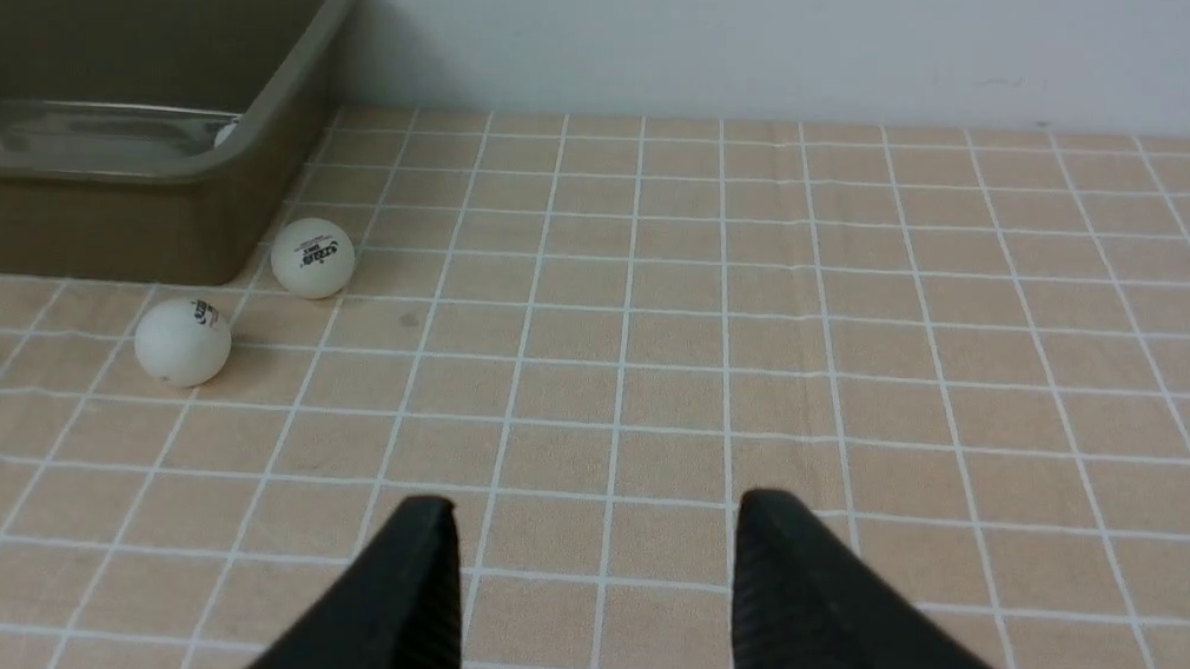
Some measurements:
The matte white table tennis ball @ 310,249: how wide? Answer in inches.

About 1.6 in across.

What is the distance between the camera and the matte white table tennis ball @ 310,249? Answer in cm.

The matte white table tennis ball @ 310,249 sits about 51.1 cm away.

